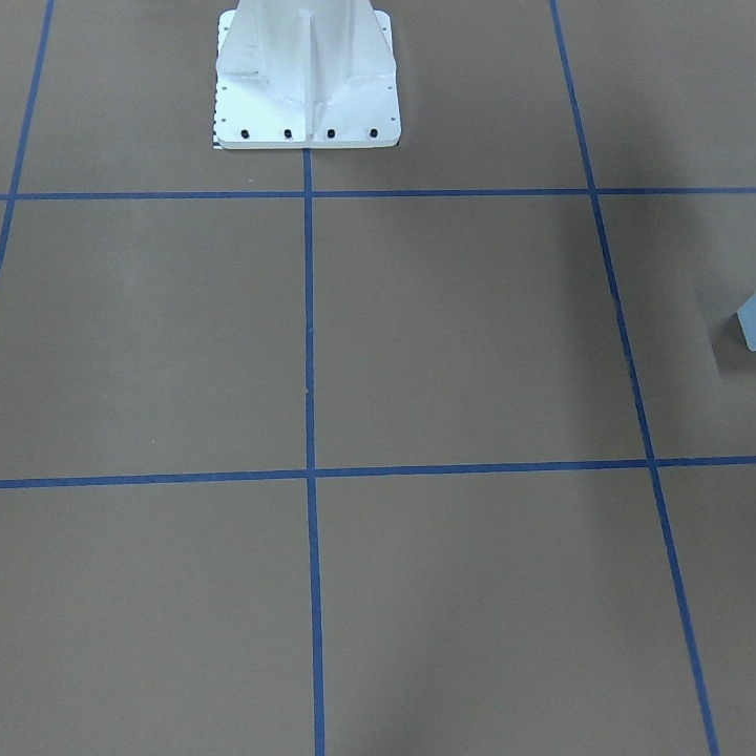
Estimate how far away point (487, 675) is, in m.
0.752
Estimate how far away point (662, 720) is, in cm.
73.4
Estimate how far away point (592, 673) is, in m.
0.758
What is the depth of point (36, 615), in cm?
75.4
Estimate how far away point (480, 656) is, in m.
0.760
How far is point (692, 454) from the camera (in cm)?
86.9
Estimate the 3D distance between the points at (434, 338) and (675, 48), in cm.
65.9
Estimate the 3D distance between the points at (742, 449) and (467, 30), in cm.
74.6
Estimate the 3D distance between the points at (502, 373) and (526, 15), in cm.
64.4
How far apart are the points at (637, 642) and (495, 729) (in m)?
0.179
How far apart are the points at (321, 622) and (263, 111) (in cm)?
69.8
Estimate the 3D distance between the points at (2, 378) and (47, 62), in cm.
51.6
